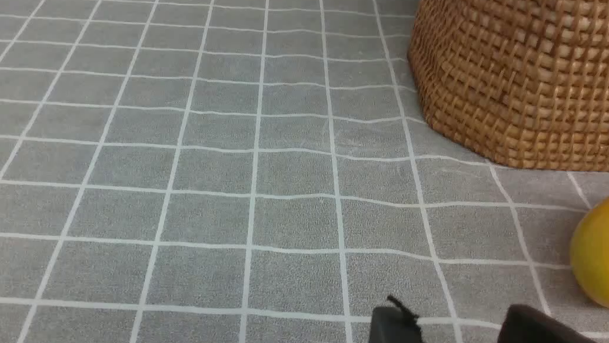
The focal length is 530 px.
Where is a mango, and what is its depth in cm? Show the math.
Position in the image: (600, 253)
Endpoints: (595, 205), (595, 302)
Size in the image = 302 - 205 = 97 px
Real size ≈ 4.5 cm
Depth = focal length · real size / size in the image = 530 · 4.5 / 97 = 24.6 cm
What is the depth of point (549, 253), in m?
0.278
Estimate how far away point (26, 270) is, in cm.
26.1
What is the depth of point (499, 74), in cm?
30.1
